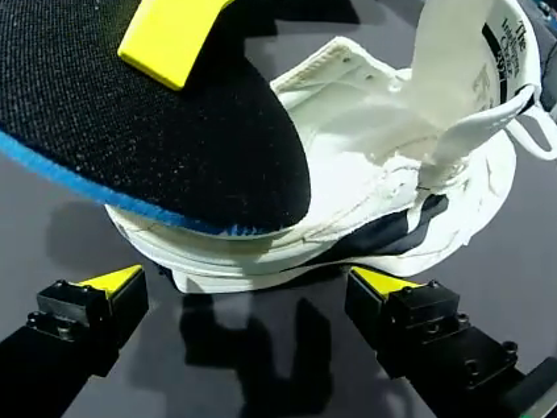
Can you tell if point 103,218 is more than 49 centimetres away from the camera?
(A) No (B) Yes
(A) No
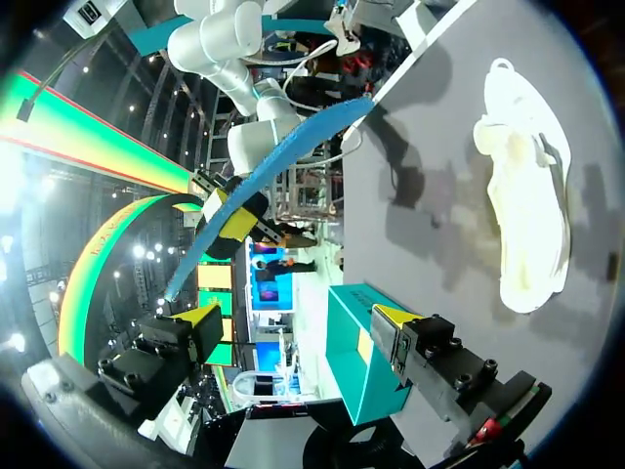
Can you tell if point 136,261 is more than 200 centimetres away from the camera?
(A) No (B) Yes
(B) Yes
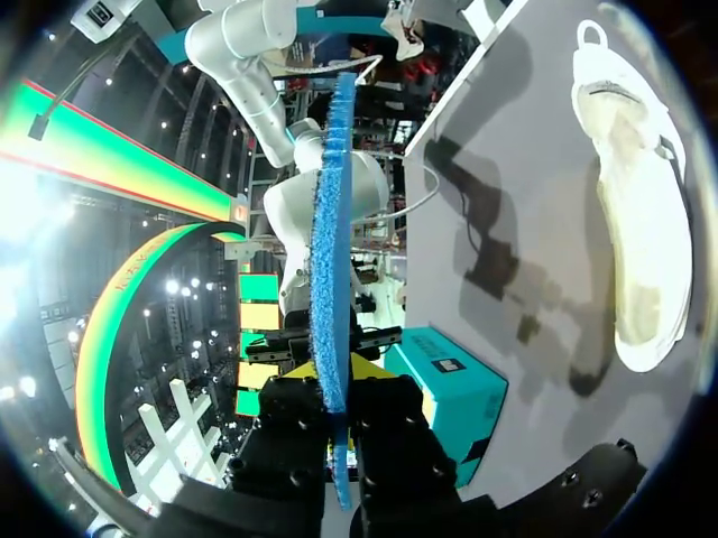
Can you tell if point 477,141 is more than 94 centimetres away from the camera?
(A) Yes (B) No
(B) No
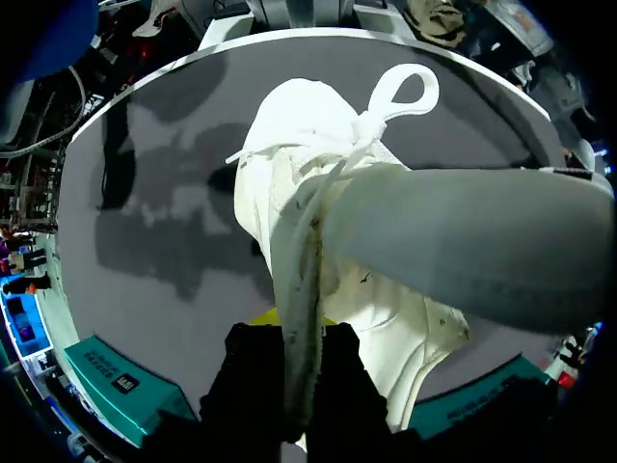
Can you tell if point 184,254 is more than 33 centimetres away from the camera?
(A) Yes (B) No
(B) No
